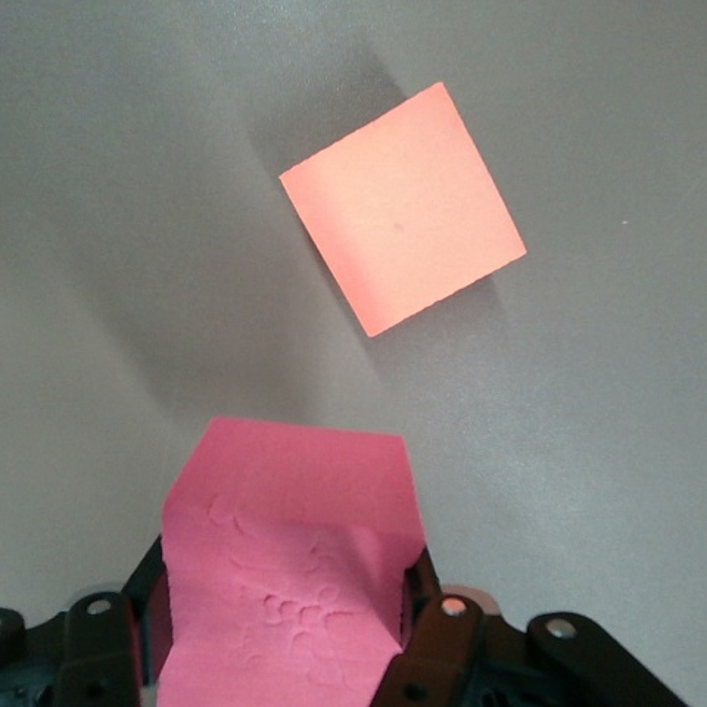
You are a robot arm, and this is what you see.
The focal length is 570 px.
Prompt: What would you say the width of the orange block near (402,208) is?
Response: roughly 5.9 cm

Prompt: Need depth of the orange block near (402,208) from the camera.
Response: Roughly 18.4 cm.

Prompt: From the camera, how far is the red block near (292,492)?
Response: I'd say 13.8 cm.

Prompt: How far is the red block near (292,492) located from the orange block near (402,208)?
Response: The distance is about 9.9 cm.

